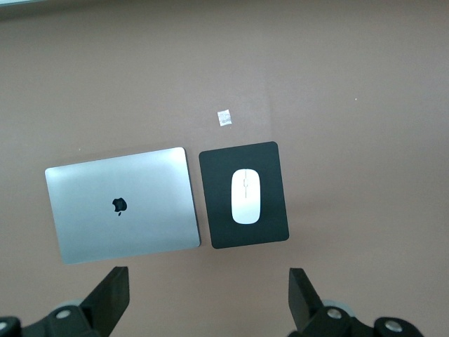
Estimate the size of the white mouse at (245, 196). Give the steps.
Actual span ≈ 11.2 cm
Opposite edges: (245, 168), (245, 224)
Span in the image = 224 - 168 = 56 px
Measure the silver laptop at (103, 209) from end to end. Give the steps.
Actual span ≈ 30.4 cm
Opposite edges: (54, 218), (191, 196)
Span in the image = √((191 - 54)² + (218 - 196)²) = 139 px
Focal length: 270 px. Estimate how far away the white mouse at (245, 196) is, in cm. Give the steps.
Depth = focal length × actual span / span in the image = 270 × 11.2 / 56 = 54.0 cm
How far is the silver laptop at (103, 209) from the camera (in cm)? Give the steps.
Depth = focal length × actual span / span in the image = 270 × 30.4 / 139 = 59.1 cm
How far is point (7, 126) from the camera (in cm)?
58.1
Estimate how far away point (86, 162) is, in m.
0.571
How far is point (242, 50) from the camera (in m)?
0.545
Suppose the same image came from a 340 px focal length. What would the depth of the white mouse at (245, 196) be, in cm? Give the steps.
Depth = focal length × actual span / span in the image = 340 × 11.2 / 56 = 68.0 cm
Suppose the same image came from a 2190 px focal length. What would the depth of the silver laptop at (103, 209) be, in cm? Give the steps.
Depth = focal length × actual span / span in the image = 2190 × 30.4 / 139 = 479.0 cm
